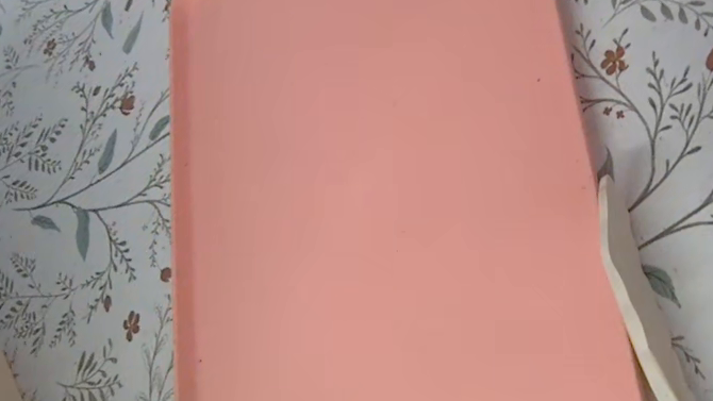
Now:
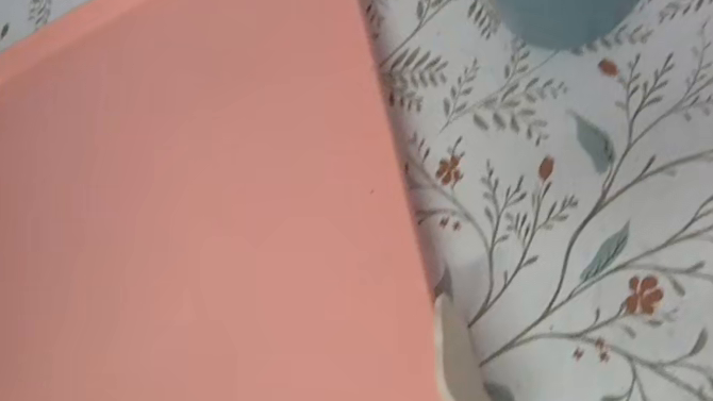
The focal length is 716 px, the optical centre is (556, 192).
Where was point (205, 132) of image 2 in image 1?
[384, 23]
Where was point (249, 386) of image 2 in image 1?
[421, 256]
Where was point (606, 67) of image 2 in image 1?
out of view
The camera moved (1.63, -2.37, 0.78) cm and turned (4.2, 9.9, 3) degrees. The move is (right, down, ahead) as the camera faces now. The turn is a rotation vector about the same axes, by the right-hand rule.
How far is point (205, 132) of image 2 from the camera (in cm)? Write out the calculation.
Match in image 1: (384, 23)
Lens distortion: small, but non-square pixels can throw off triangulation
Depth ≈ 37.5 cm
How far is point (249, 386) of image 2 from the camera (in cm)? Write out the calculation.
Match in image 1: (421, 256)
Lens distortion: small, but non-square pixels can throw off triangulation
Depth ≈ 32.9 cm
